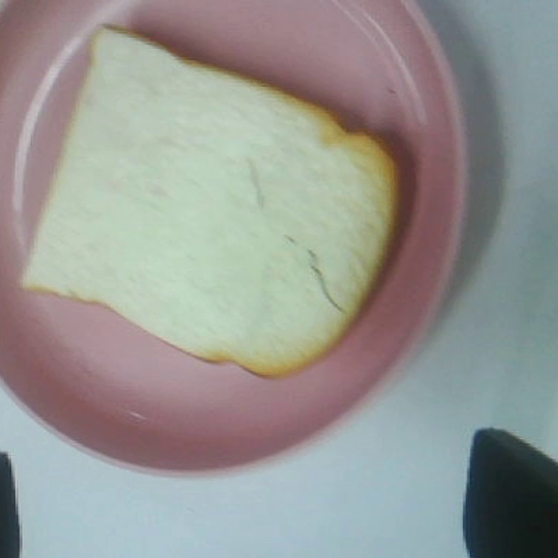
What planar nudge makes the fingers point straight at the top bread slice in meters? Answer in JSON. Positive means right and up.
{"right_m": -0.001, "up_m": 0.018}
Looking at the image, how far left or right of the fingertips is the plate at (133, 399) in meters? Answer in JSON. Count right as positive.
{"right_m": -0.036}
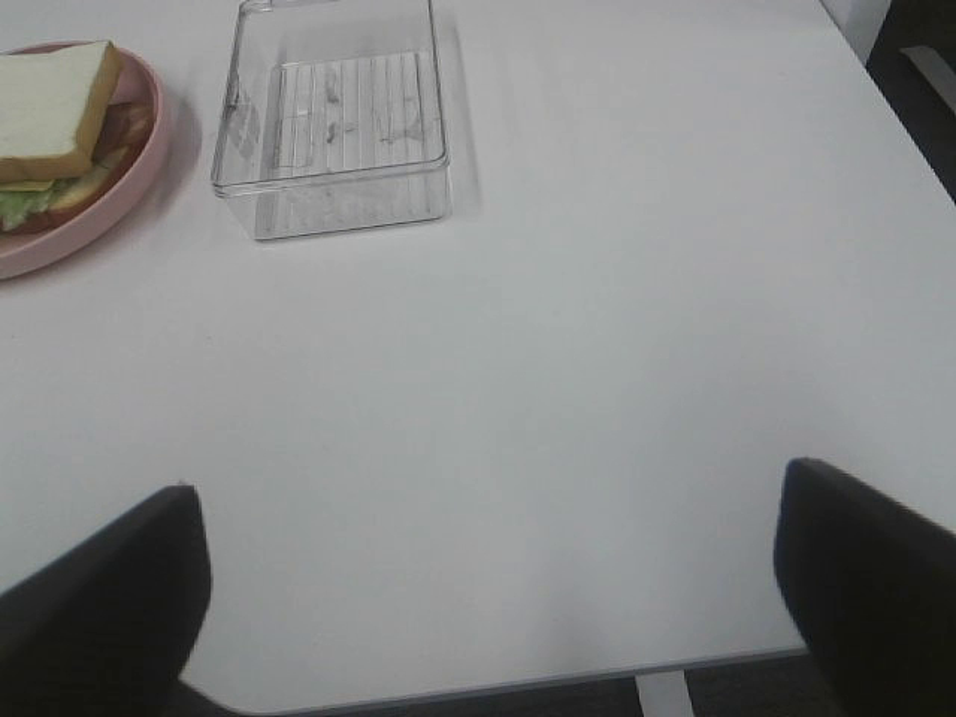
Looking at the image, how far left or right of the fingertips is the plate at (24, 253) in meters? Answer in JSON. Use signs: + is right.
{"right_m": -0.246}
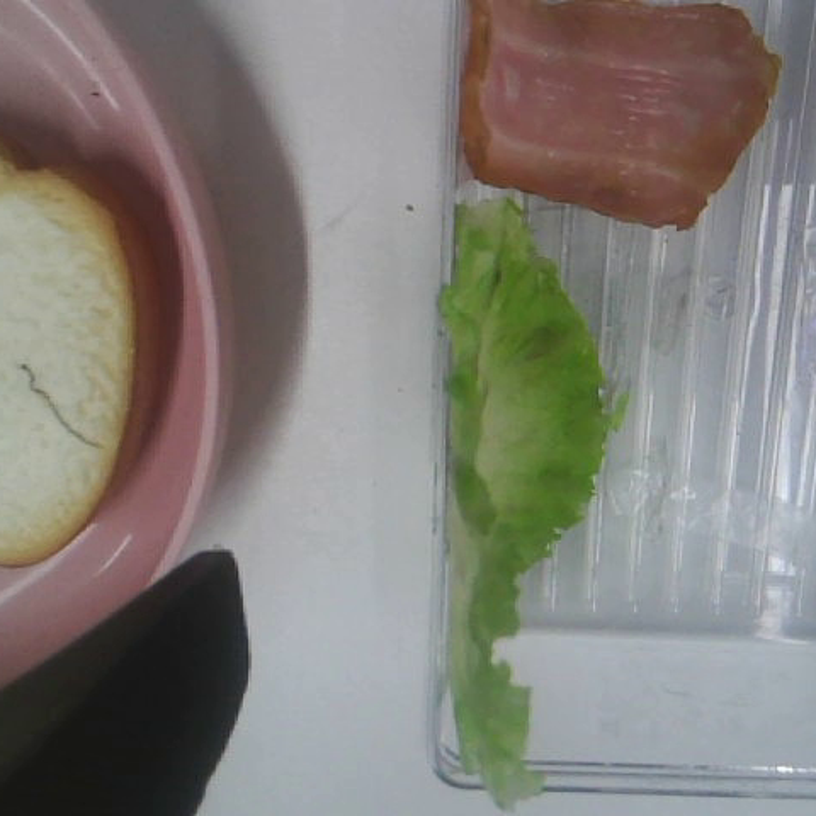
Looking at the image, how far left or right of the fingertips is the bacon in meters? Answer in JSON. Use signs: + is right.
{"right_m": 0.025}
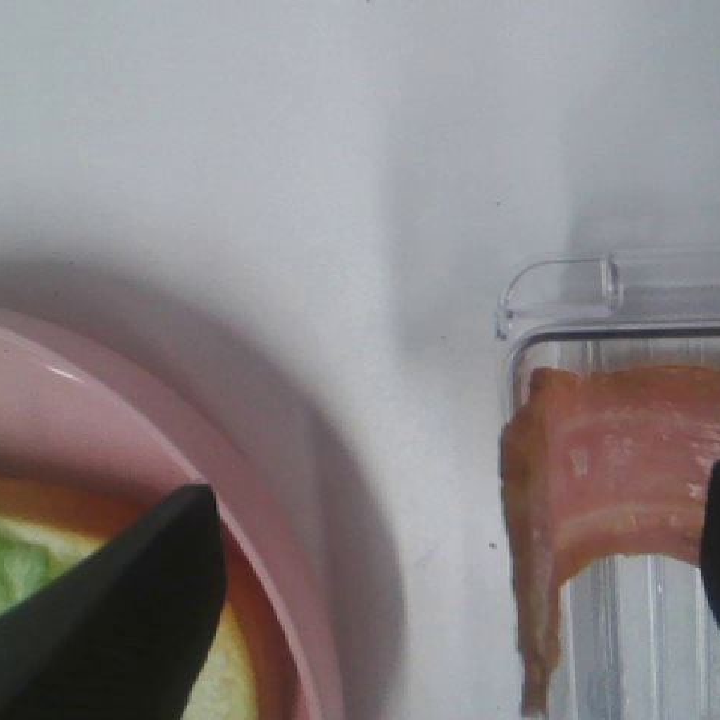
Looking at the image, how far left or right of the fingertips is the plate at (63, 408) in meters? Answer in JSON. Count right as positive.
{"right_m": -0.100}
